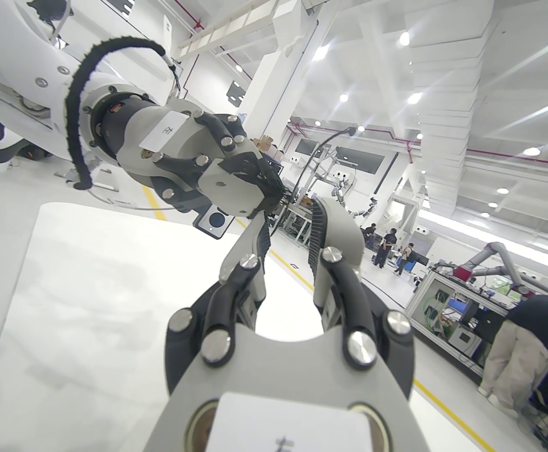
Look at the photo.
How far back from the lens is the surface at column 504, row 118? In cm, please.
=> Estimated at 373.9cm.
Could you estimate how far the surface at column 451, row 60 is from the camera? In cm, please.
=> That's 321.6cm.
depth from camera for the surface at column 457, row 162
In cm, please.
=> Roughly 486.2cm from the viewpoint.
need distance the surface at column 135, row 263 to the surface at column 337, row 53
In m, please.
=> ~5.868m
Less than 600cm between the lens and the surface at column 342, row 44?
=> yes
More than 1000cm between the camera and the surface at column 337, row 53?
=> no
